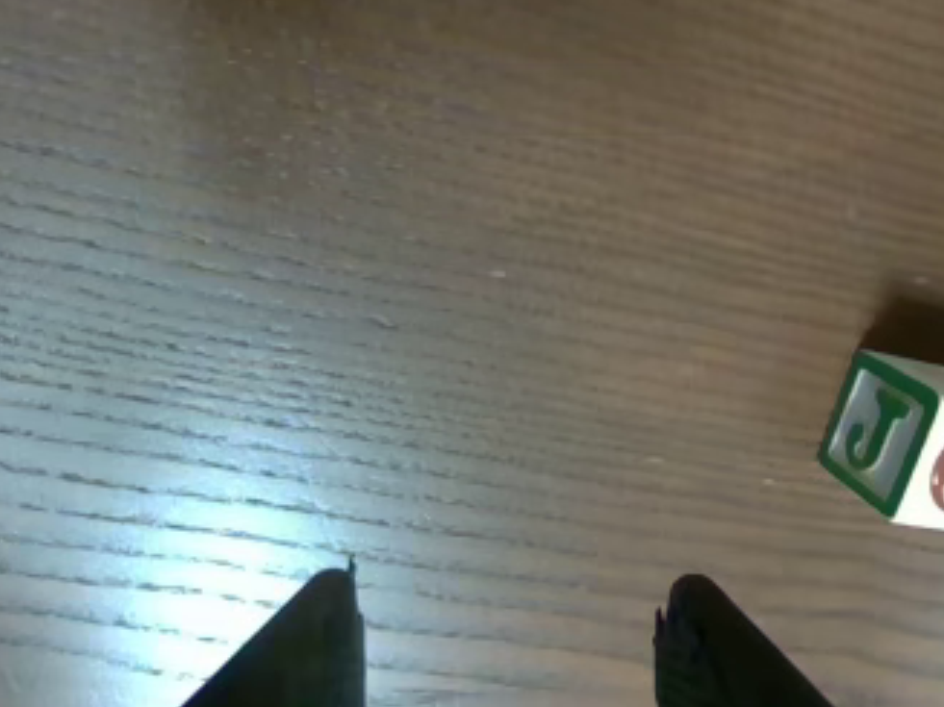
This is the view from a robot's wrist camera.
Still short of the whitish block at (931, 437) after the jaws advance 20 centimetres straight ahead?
No.

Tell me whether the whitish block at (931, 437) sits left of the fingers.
No.

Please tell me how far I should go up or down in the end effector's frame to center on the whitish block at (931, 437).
Down 3.9 centimetres.

